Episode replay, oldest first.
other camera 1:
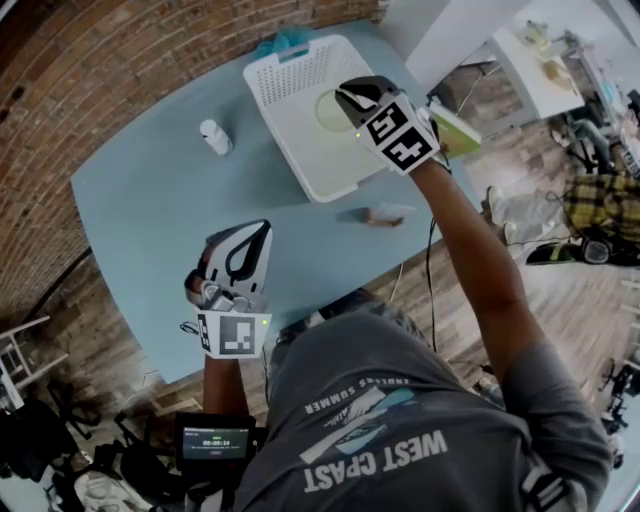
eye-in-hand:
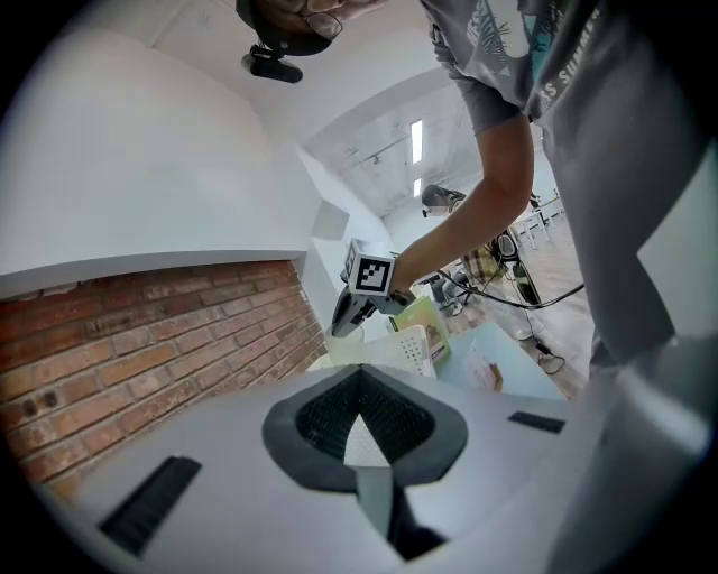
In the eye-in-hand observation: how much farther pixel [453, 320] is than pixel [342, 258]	1.179 metres
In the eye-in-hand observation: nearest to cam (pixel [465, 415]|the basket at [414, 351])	pixel [465, 415]
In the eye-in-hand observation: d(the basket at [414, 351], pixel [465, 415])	0.389 metres
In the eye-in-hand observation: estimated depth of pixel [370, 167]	2.769 metres
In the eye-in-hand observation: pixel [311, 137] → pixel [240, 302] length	1.051 metres
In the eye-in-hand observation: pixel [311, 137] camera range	0.857 metres
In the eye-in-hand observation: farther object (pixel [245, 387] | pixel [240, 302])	pixel [240, 302]
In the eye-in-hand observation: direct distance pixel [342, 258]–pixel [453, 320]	2.022 metres
